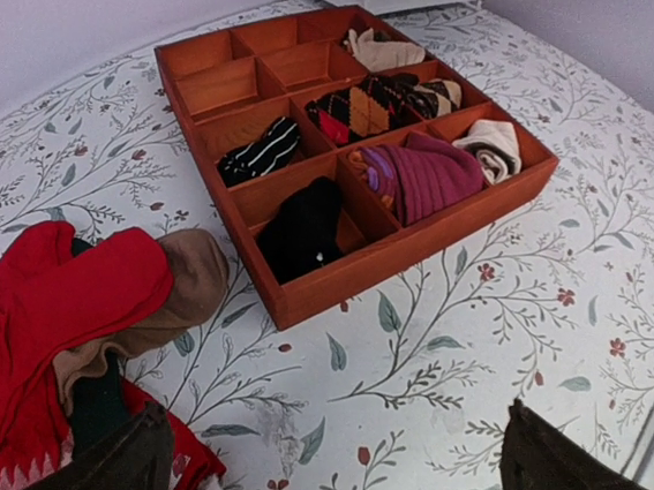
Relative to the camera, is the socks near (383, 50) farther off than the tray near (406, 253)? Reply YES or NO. YES
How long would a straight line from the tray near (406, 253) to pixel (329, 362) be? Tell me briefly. ~8.9 centimeters
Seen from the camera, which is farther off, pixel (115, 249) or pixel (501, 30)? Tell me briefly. Pixel (501, 30) is further.
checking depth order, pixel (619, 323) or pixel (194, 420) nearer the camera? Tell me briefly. Looks like pixel (194, 420).
